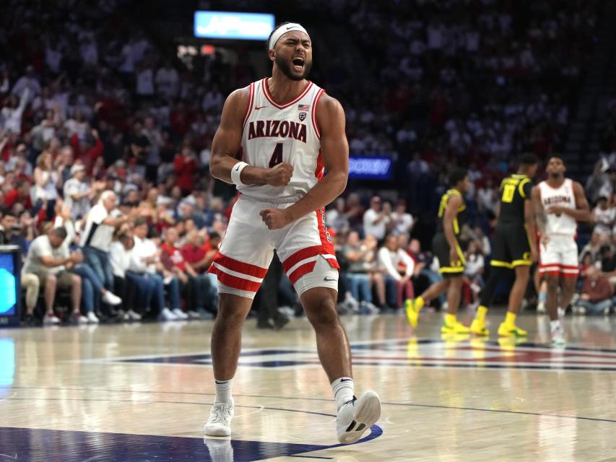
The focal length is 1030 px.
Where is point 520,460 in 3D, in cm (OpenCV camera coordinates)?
(88, 96, 430)

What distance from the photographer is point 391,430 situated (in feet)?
16.9

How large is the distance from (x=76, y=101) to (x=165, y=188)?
2830 mm

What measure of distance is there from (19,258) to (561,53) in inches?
759

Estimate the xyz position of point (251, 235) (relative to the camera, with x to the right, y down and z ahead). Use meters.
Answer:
(-0.28, 0.02, 5.14)

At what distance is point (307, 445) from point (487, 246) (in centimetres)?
1640

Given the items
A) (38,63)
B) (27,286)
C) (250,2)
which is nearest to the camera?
(27,286)

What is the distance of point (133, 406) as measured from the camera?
5.96 m

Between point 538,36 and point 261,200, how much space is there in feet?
81.5

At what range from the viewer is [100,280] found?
1463 centimetres

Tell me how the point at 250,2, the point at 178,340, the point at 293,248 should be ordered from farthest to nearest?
the point at 250,2
the point at 178,340
the point at 293,248

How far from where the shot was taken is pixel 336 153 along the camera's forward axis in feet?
16.7

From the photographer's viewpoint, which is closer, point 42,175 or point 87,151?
point 42,175

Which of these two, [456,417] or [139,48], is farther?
[139,48]

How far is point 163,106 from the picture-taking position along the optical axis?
22856mm

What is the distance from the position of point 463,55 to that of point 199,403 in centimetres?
2326

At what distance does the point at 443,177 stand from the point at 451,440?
19104 mm

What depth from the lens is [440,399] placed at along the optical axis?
631 cm

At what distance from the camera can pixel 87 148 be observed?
18140 mm

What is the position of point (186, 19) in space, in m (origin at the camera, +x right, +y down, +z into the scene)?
(-3.12, -5.44, 26.56)

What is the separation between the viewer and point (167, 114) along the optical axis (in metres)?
22.5

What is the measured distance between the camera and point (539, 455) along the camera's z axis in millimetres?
4438
